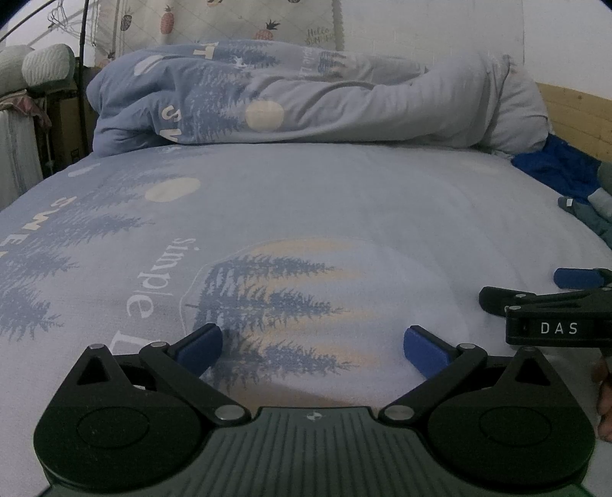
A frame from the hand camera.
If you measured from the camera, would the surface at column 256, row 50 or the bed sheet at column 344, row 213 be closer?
the bed sheet at column 344, row 213
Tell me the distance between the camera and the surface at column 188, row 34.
about 822 mm
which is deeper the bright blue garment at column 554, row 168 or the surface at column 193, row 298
the bright blue garment at column 554, row 168
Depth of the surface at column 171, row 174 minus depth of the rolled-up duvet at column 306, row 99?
about -141 mm
